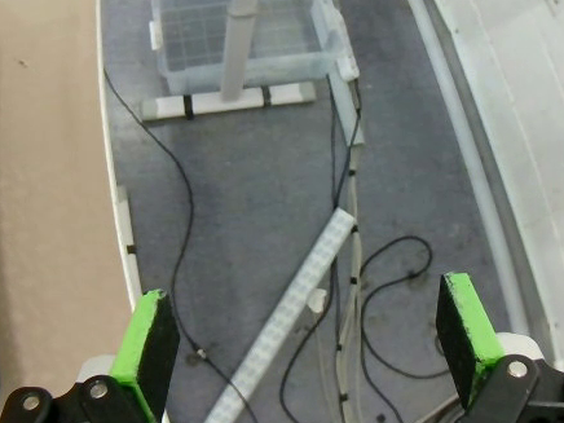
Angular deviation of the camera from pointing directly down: 17 degrees
